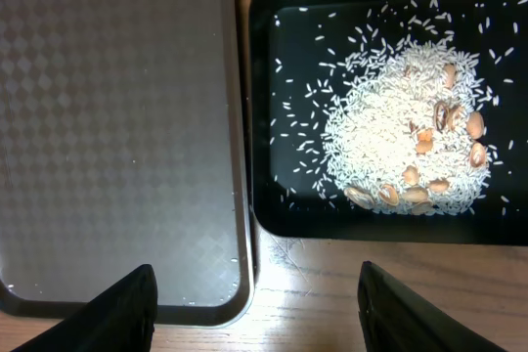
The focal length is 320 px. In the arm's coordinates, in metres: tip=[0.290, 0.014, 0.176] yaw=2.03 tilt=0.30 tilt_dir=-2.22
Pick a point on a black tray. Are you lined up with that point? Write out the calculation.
Black tray: pixel (526, 111)
Spot straight below the gripper: (281, 180)
Offset right in the picture: about 0.183 m
Offset up in the picture: about 0.058 m
Picture right, in the arm's axes = (cos(yaw), sin(yaw)) = (cos(2.03), sin(2.03)) = (-0.443, 0.896)
Picture up, in the arm's axes = (-sin(yaw), cos(yaw)) = (-0.896, -0.443)
Move = offset right * picture right + offset up * picture up = 0.183 * (-0.443, 0.896) + 0.058 * (-0.896, -0.443) = (-0.133, 0.138) m
Target = tip + move = (0.290, 0.014) + (-0.133, 0.138) = (0.157, 0.152) m
Distance to move = sqrt((-0.133)^2 + 0.138^2) = 0.192 m
Lined up (within 0.02 m)? 0.192 >= 0.02, so no
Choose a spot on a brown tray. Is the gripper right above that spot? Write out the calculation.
Brown tray: pixel (94, 165)
Spot straight below the gripper: (281, 180)
Offset right in the picture: about -0.178 m
Offset up in the picture: about 0.009 m
Picture right, in the arm's axes = (cos(yaw), sin(yaw)) = (cos(2.03), sin(2.03)) = (-0.443, 0.896)
Picture up, in the arm's axes = (-sin(yaw), cos(yaw)) = (-0.896, -0.443)
Move = offset right * picture right + offset up * picture up = -0.178 * (-0.443, 0.896) + 0.009 * (-0.896, -0.443) = (0.071, -0.163) m
Target = tip + move = (0.290, 0.014) + (0.071, -0.163) = (0.361, -0.149) m
Distance to move = sqrt(0.071^2 + (-0.163)^2) = 0.178 m
Lined up (within 0.02 m)? 0.178 >= 0.02, so no
